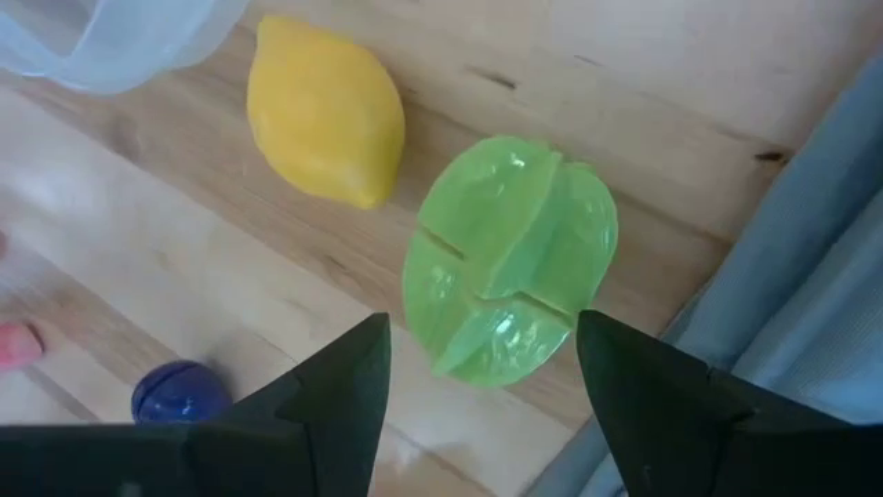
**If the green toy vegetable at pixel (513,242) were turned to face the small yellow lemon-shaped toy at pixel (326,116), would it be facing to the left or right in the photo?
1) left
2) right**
1

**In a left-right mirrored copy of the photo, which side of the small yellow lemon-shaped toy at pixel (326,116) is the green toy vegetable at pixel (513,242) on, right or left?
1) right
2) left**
2

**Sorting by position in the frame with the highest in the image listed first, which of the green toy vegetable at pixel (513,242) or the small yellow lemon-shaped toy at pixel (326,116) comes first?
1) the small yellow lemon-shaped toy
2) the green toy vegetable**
1

